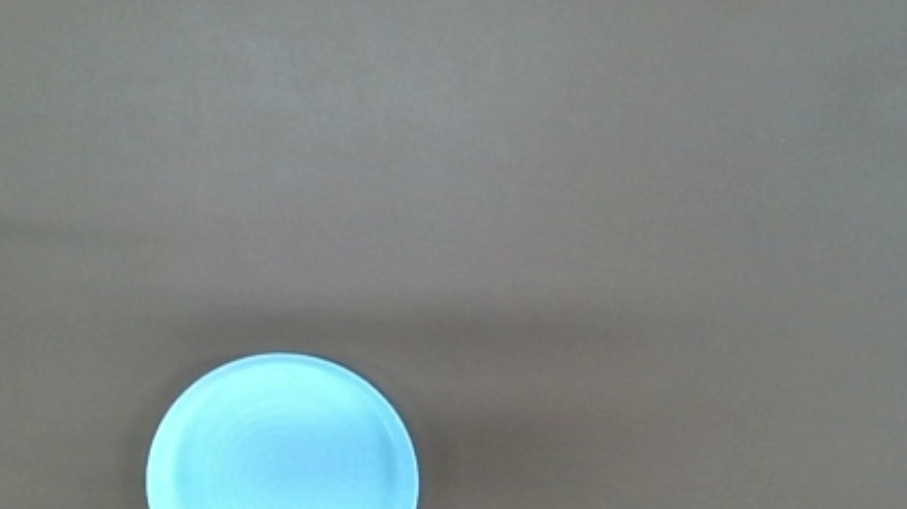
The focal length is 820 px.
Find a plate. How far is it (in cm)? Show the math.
Position in the image: (280, 463)
Edges: (146, 482), (417, 482)
Size in the image = 417 - 146 = 271 px
True size ~ 18.6 cm
Depth = focal length * true size / size in the image = 820 * 18.6 / 271 = 56.3 cm
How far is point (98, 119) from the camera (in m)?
0.532
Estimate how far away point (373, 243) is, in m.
0.547
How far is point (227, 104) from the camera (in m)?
0.531
